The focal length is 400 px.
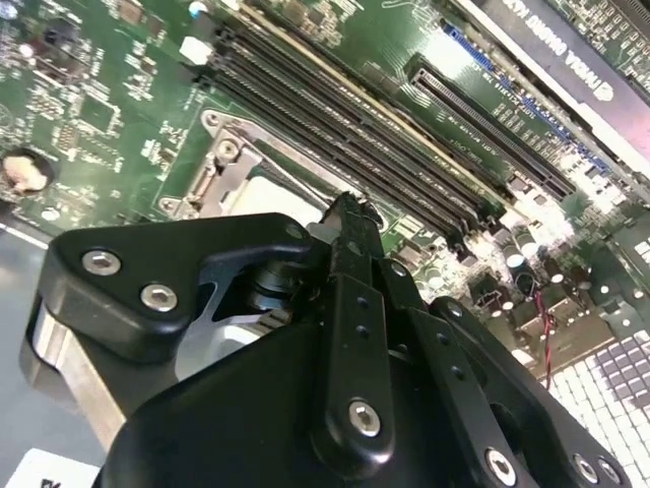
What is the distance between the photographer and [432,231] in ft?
0.659

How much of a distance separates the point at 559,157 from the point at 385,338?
0.462 feet

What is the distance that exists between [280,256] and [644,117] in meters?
0.094

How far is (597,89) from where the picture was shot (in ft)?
0.305

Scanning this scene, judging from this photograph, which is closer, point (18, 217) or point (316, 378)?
point (316, 378)

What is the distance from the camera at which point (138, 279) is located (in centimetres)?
7.2

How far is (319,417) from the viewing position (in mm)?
62

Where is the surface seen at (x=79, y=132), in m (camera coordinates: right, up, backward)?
(-0.114, 0.051, -0.188)

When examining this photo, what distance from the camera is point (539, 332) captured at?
0.222 m

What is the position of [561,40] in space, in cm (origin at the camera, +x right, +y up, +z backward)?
(5.2, 4.4, -8.8)

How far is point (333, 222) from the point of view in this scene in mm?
145

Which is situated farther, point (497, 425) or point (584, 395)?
point (584, 395)

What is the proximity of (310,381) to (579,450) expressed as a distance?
57 millimetres

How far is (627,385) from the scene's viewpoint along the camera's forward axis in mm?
178

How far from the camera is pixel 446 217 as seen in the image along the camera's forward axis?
0.641 ft

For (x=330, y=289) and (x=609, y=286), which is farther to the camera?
(x=609, y=286)

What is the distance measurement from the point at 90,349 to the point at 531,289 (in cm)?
19.7
